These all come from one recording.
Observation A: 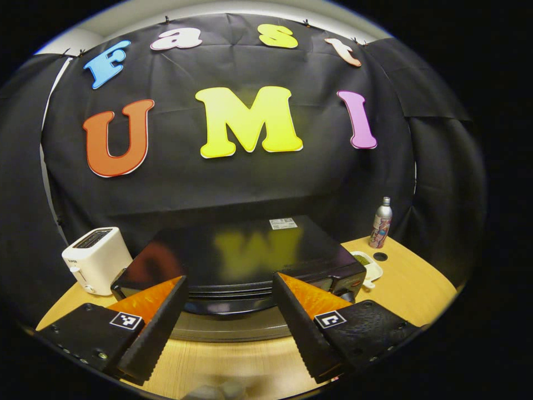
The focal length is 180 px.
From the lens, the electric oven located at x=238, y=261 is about 206 millimetres away.
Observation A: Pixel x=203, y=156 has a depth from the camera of 477 millimetres.
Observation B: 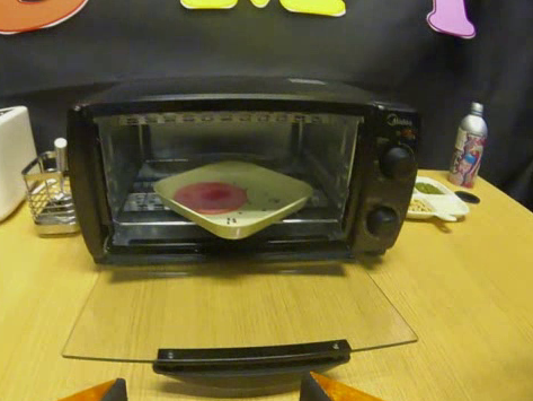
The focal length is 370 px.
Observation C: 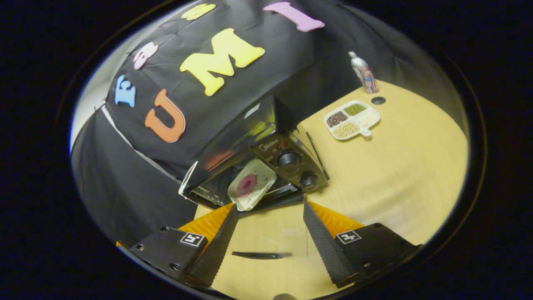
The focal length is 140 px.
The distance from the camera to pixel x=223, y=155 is 246 millimetres.
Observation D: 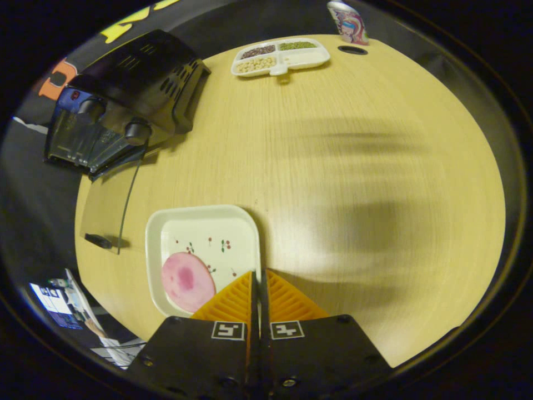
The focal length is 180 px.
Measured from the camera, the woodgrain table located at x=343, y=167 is 139 millimetres away.
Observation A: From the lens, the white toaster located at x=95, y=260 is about 229 millimetres away.
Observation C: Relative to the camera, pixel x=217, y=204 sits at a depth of 331 millimetres.
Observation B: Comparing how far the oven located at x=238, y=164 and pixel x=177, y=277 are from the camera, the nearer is pixel x=177, y=277.
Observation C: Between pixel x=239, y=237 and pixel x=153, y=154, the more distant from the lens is pixel x=153, y=154.
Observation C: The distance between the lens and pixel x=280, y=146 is 188 millimetres.
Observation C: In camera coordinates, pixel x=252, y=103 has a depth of 550 millimetres.
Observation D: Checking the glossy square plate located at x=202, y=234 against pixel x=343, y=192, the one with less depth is pixel x=343, y=192.
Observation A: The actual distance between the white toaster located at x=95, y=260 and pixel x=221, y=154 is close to 469 millimetres.
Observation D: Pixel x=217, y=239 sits 157 millimetres from the camera.
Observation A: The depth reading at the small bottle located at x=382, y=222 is 451 millimetres.
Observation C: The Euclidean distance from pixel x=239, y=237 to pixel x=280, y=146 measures 340 millimetres.
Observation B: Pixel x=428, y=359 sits 250 millimetres from the camera.
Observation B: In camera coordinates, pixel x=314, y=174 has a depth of 448 millimetres.
